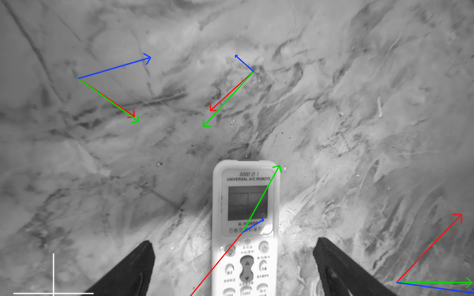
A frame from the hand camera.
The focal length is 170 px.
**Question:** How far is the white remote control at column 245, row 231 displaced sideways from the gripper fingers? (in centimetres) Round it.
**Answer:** right: 1cm

